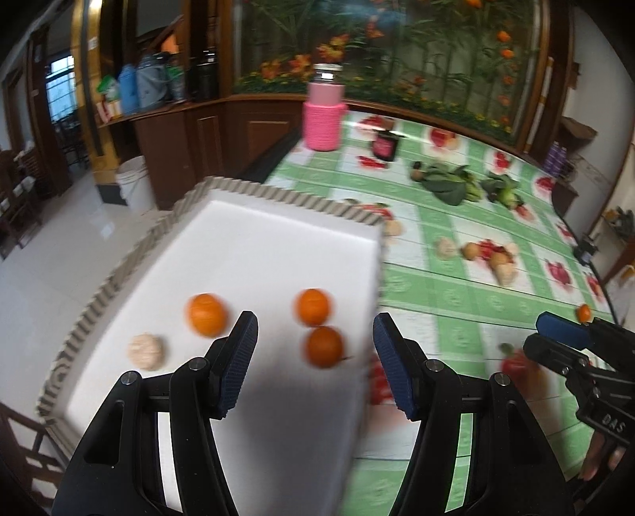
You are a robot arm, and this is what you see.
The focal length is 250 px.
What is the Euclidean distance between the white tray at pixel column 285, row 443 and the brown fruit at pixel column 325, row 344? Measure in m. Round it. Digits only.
0.08
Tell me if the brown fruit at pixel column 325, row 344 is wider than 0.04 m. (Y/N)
N.
